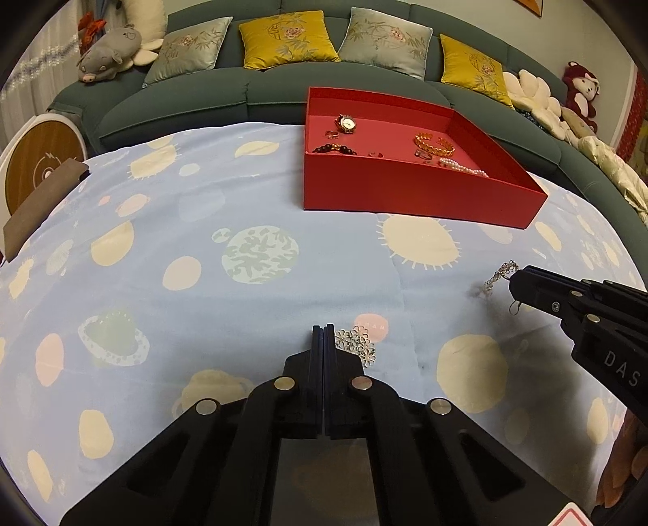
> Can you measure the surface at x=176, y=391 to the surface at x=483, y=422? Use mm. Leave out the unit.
167
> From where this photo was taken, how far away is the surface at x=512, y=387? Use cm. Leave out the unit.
11.2
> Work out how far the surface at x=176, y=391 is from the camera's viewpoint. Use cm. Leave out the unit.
10.3
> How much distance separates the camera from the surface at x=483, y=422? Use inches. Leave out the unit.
4.0
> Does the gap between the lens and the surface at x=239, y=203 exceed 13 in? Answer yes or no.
No.
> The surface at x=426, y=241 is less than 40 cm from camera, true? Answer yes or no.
Yes.
